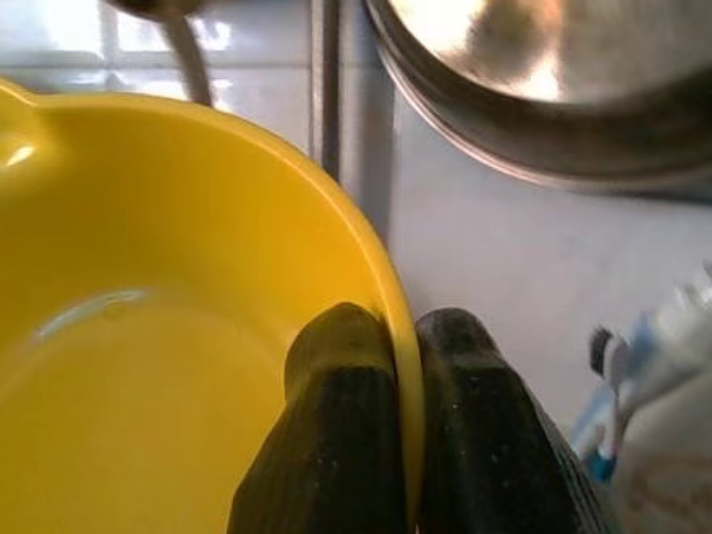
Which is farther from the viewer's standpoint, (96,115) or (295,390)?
(96,115)

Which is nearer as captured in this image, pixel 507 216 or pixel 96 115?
pixel 96 115

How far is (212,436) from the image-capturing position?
0.130m

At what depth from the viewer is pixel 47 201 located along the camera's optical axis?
12.9 cm

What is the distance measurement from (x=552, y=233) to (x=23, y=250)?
284mm

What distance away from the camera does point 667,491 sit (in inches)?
11.63

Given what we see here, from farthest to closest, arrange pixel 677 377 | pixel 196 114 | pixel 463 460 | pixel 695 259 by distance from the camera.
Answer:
pixel 695 259 → pixel 677 377 → pixel 196 114 → pixel 463 460

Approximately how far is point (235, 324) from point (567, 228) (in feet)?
0.858

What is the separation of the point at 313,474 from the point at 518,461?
0.020 meters

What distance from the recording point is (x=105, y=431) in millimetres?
135

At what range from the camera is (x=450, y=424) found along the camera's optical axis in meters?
0.069

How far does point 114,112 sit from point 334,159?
0.254m

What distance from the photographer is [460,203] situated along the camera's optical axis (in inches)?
14.55

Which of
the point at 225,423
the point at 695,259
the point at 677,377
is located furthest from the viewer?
the point at 695,259

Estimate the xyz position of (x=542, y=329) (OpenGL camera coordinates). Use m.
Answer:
(0.104, -0.035, -0.365)

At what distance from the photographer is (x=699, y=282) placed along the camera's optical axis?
0.884 feet

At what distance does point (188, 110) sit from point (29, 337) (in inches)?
2.82

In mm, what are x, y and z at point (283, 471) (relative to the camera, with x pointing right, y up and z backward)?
(-7, -20, -62)

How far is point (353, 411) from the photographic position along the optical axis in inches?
2.65

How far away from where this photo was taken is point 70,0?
1.408 ft

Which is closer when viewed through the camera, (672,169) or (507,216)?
(672,169)

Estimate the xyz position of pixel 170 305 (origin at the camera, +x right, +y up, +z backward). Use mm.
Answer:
(-41, -8, -140)
